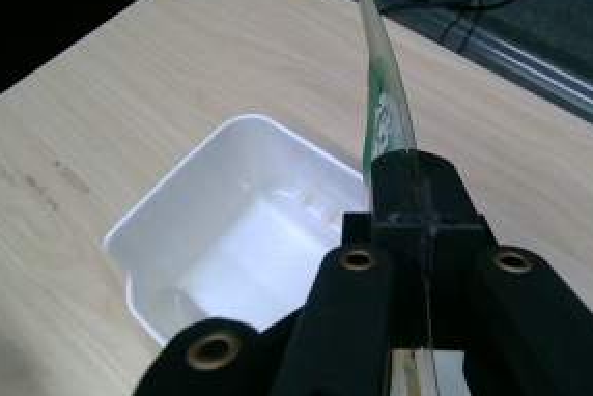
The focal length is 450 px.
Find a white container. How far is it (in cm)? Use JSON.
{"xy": [224, 239], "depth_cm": 34.3}
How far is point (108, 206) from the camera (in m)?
0.370
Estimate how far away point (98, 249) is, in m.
0.351
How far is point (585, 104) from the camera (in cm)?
118.2
